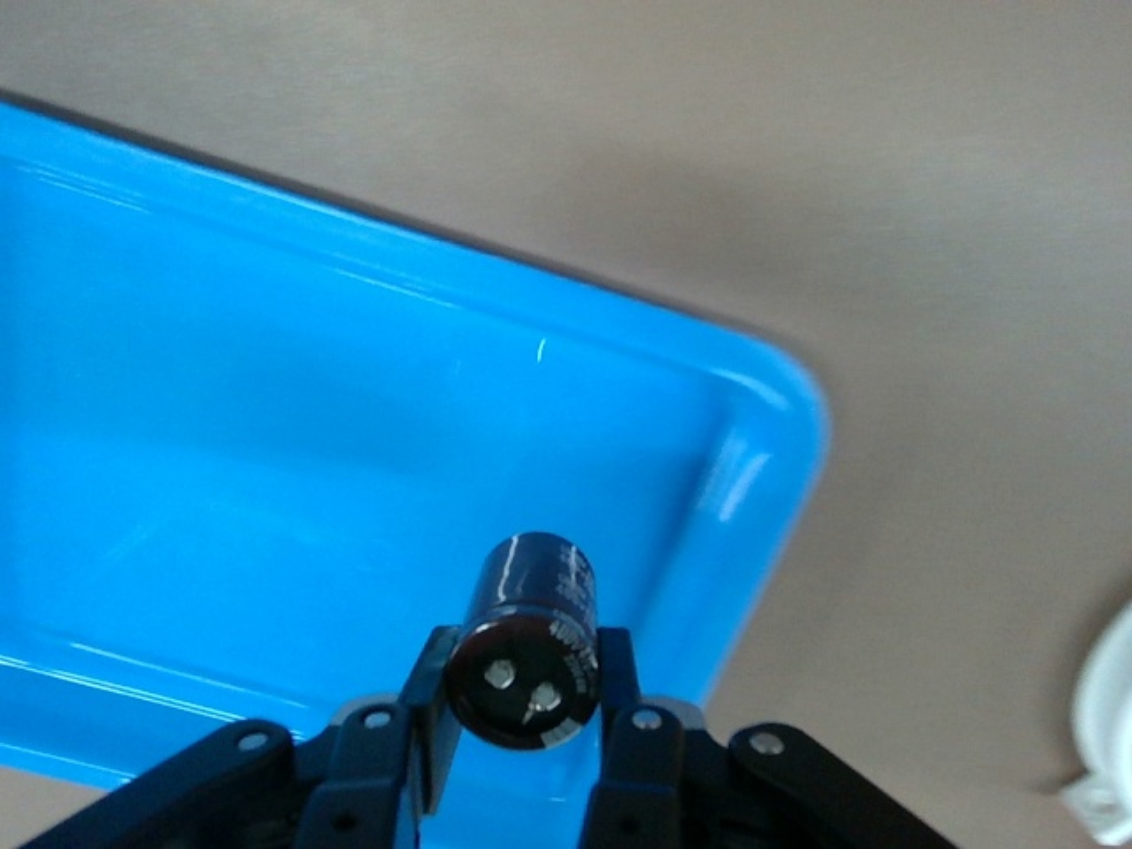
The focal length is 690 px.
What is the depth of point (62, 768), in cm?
28.7
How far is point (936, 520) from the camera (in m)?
0.268
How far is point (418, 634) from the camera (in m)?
0.293
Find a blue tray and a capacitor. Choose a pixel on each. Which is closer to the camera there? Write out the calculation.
Blue tray: pixel (229, 460), depth ~ 26.4 cm
Capacitor: pixel (526, 644), depth ~ 13.3 cm
Depths: 13.3 < 26.4
Closer: capacitor
